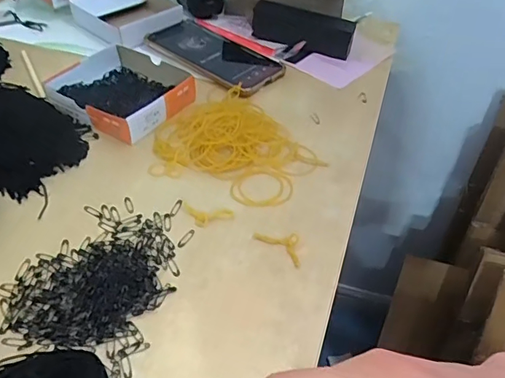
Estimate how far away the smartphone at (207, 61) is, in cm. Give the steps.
Edges: (160, 30), (268, 84)
True size across the view: about 14.4 cm
Apparent size = sqrt((268 - 160)^2 + (84 - 30)^2) = 121 px
Focal length: about 470 px
Distance = focal length * true size / apparent size = 470 * 14.4 / 121 = 55.9 cm
